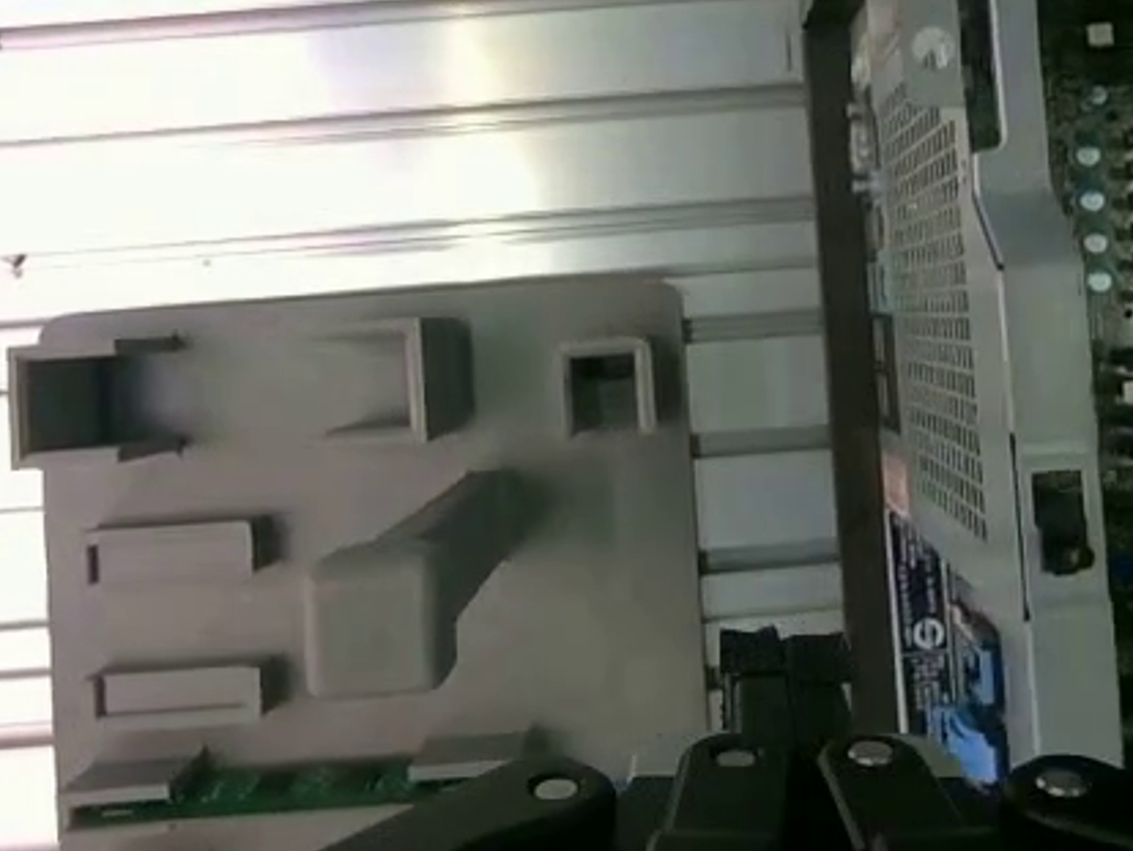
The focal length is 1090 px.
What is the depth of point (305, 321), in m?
0.365
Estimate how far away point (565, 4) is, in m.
0.378
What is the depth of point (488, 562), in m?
0.324
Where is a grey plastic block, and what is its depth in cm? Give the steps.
Position in the image: (187, 551)
Edge pixels: (88, 555), (254, 550)
Size in pixels = sqrt((254 - 88)^2 + (555 - 550)^2) = 166 px
True size ≈ 5.6 cm
Distance = focal length * true size / size in pixels = 1090 * 5.6 / 166 = 36.8 cm
